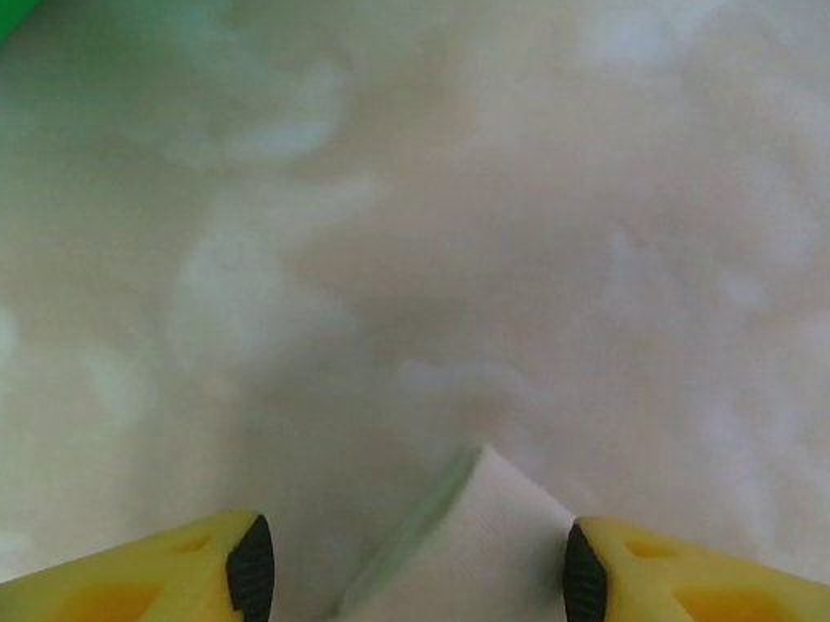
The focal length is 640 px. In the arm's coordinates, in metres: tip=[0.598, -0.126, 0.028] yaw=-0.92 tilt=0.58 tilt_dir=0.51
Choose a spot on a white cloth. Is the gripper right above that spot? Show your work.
White cloth: pixel (465, 619)
Going straight down, the gripper lands at: (415, 536)
Gap right in the image ~ 0.008 m
Gap up in the image ~ -0.012 m
Image right, in the arm's axes = (cos(yaw), sin(yaw)) = (cos(-0.92), sin(-0.92)) = (0.606, -0.796)
Image up, in the arm's axes = (-sin(yaw), cos(yaw)) = (0.796, 0.606)
Move = gap right * image right + gap up * image up = 0.008 * (0.606, -0.796) + (-0.012) * (0.796, 0.606) = (-0.005, -0.014) m
New position = tip + move = (0.598, -0.126) + (-0.005, -0.014) = (0.593, -0.140) m
Distance to move = sqrt((-0.005)**2 + (-0.014)**2) = 0.015 m
Lined up (within 0.02 m)? 0.015 < 0.02, so yes
